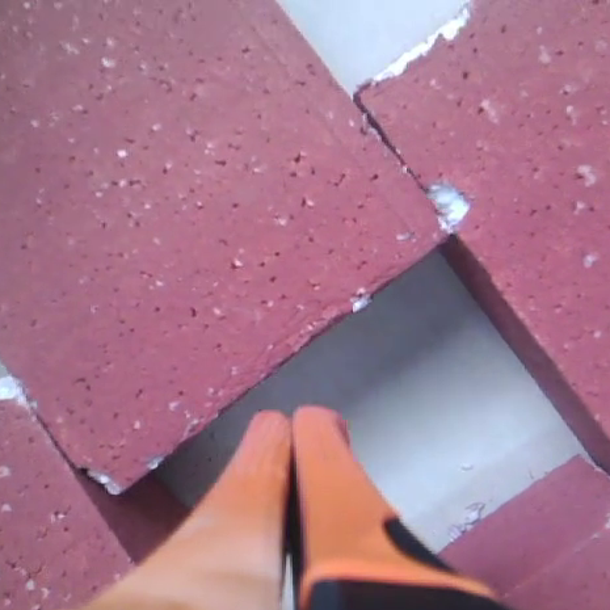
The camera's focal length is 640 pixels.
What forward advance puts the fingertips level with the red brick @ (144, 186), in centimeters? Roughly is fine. 7 cm
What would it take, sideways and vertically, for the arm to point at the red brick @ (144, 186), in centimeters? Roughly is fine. 4 cm to the left and 4 cm up
